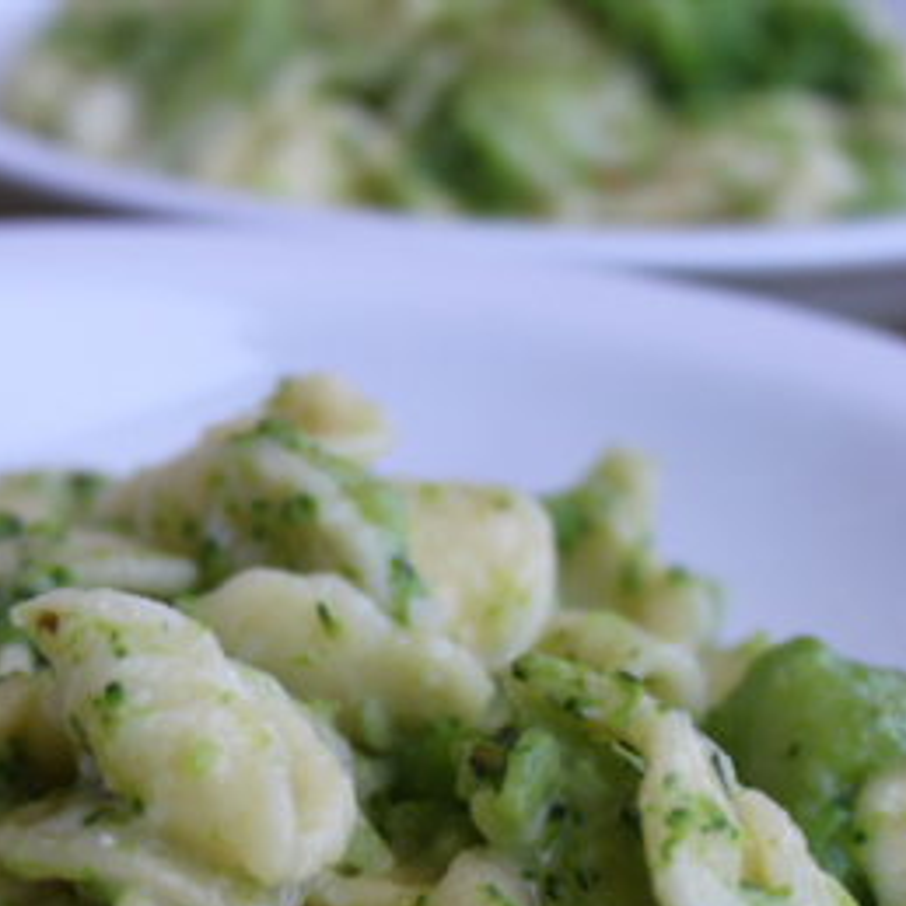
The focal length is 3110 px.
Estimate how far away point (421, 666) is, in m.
0.23
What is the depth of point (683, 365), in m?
0.29
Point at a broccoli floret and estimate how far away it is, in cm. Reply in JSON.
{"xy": [830, 736], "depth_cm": 23.1}
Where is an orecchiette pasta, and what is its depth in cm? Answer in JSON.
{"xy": [194, 736], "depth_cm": 21.0}
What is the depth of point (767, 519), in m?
0.28
